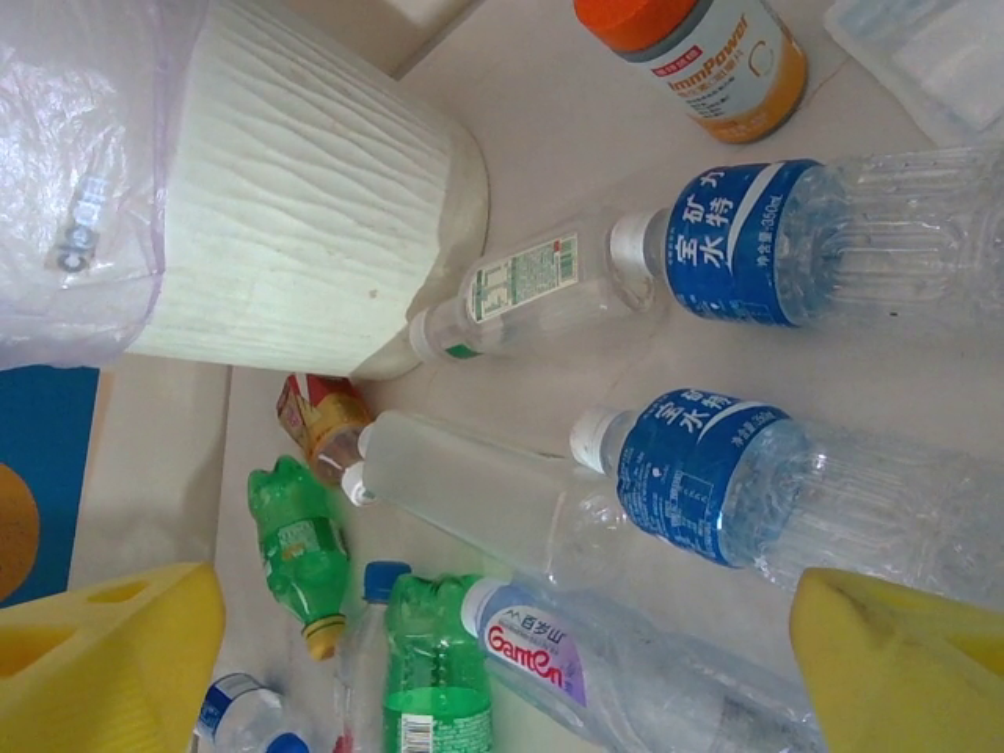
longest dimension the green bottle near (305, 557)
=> 16.1 centimetres, roughly.
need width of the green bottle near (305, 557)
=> Probably around 6.1 centimetres.
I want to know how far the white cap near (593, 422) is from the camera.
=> It's roughly 28.3 centimetres from the lens.
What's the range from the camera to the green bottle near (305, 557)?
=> 45.5 centimetres, roughly.
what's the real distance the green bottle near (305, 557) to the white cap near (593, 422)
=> Roughly 27.9 centimetres in a straight line.
